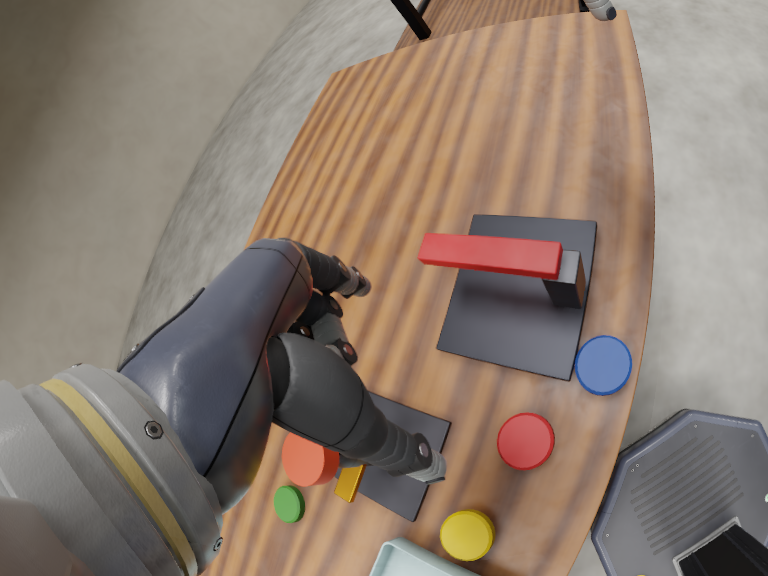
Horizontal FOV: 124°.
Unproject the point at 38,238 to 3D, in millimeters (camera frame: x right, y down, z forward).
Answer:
(-3862, -553, 2596)

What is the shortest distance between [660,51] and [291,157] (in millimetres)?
1765

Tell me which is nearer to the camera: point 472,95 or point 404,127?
point 472,95

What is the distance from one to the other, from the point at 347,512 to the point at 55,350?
456.1cm

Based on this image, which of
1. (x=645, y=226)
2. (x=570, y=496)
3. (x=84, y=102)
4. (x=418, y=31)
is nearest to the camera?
(x=570, y=496)

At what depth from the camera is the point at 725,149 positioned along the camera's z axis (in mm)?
812

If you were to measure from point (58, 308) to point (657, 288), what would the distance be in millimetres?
5043

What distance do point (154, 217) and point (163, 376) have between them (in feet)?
15.524

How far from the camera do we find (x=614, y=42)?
0.403m

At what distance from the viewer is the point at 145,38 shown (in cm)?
302.7

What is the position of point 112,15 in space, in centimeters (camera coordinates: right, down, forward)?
(-341.3, -342.6, 255.8)

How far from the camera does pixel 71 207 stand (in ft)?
9.428

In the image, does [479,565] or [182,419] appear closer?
[182,419]

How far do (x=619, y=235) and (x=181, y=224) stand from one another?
161.42 inches

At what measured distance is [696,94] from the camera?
91.8 centimetres

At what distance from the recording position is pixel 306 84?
9.520 ft

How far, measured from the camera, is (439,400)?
39.4 cm

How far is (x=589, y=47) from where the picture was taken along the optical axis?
429mm

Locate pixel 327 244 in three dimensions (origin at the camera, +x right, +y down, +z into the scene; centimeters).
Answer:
(-9.8, -7.5, 60.5)

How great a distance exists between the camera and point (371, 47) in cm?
248.9

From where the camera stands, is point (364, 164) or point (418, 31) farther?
point (418, 31)

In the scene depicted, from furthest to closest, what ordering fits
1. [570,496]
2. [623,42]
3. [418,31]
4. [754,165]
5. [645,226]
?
1. [418,31]
2. [754,165]
3. [623,42]
4. [645,226]
5. [570,496]

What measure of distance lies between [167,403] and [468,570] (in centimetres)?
38.6
